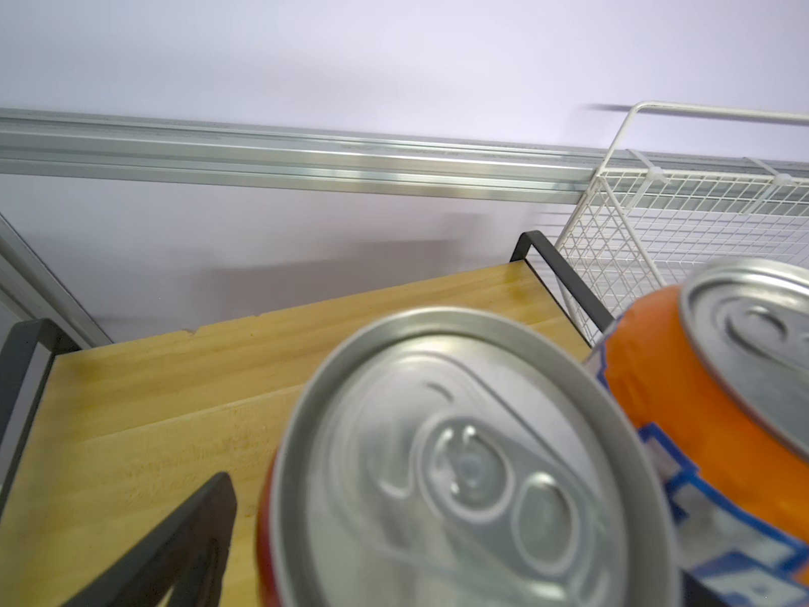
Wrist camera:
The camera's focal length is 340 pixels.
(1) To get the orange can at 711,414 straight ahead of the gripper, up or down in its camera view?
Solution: The answer is up.
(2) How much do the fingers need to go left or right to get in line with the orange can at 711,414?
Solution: That's 5.6 centimeters right.
